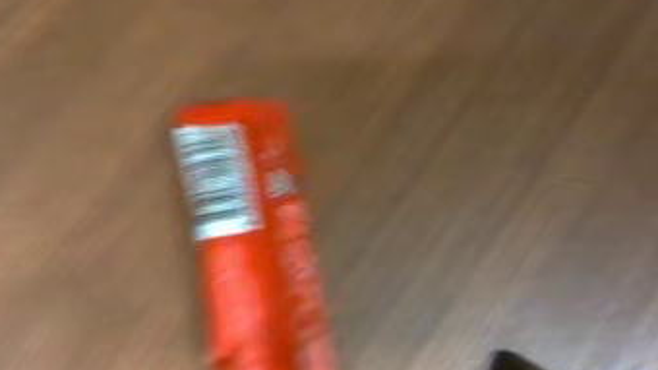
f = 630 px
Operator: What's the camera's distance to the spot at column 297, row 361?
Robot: 16.5 cm
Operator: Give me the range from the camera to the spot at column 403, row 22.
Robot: 20.7 cm
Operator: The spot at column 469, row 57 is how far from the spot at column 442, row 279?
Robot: 7.2 cm
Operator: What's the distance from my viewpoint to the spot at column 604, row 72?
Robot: 22.0 cm
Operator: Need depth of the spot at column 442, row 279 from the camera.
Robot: 19.0 cm
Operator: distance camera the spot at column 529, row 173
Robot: 20.5 cm
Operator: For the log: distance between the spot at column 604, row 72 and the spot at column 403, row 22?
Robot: 6.8 cm
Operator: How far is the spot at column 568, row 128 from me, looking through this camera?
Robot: 21.2 cm
